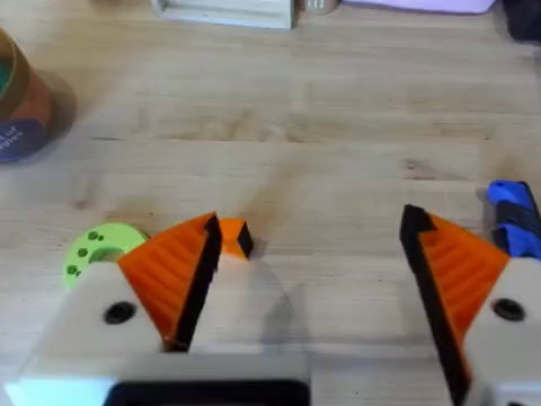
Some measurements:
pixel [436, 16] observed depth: 550 mm.
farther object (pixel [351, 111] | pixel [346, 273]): Pixel [351, 111].
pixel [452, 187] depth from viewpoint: 466 mm.
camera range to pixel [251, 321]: 427 mm.
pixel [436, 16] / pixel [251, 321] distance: 471 mm.
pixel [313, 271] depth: 441 mm.
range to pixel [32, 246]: 466 mm.
